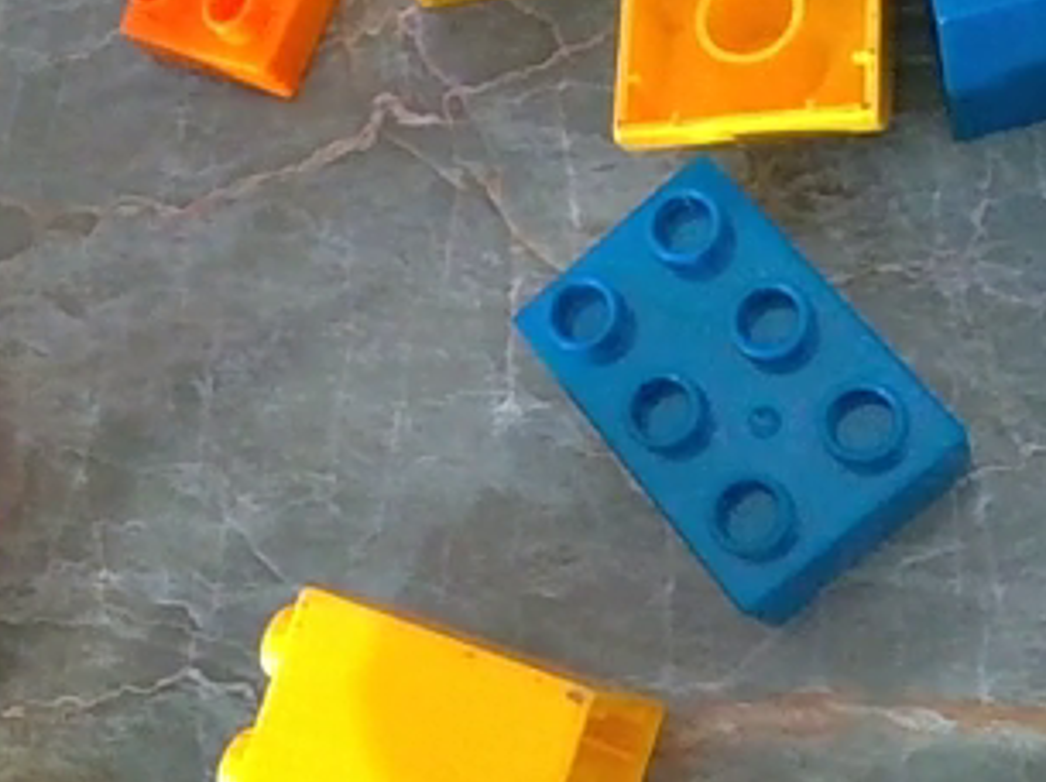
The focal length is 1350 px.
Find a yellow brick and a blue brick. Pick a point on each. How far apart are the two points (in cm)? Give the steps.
Yellow brick: at (437, 780), depth ≈ 14.8 cm
Blue brick: at (780, 437), depth ≈ 15.3 cm
Offset in the image plane ≈ 5.4 cm
Depth offset = 15.3 − 14.8 = 0.5 cm
Distance = √(offset in the image plane² + depth offset²) = √(5.4² + 0.5²) = 5.4 cm
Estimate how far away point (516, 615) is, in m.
0.182
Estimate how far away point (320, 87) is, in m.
0.213
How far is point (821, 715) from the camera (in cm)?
16.3
